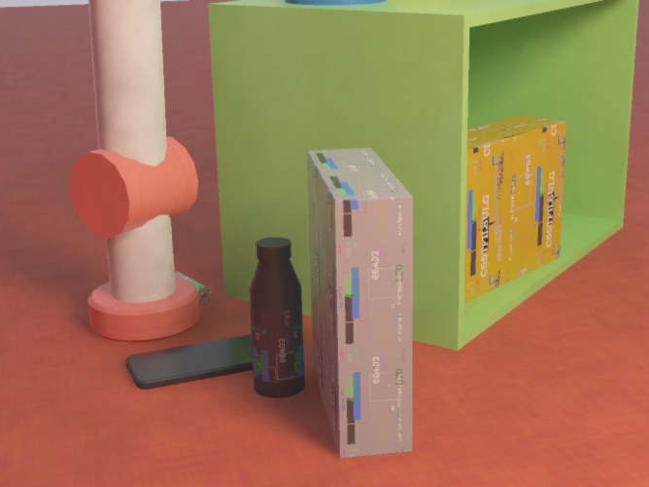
Depth-wise, the bottle at pixel (276, 321) or the box at pixel (361, 300): which comes first?
The box, by the look of it.
Between the phone at pixel (190, 362) and the point at (202, 252), what's closest to the camera?
The phone at pixel (190, 362) is in front.
camera to the point at (448, 322) distance pls
Roughly is fine.
Roughly 98 centimeters.
The point at (529, 175) — depth? Roughly is fine.
The depth is 112 centimeters.
Say how far the box at pixel (361, 300) is from the bottle at pixel (276, 321). Roughly is fine.
Just about 14 centimeters.
camera to the point at (374, 440) distance pls
Roughly is fine.
Depth: 79 centimeters.
How far from the camera would you say the point at (479, 220) is? Roughly is fine.
Estimated at 106 centimeters.
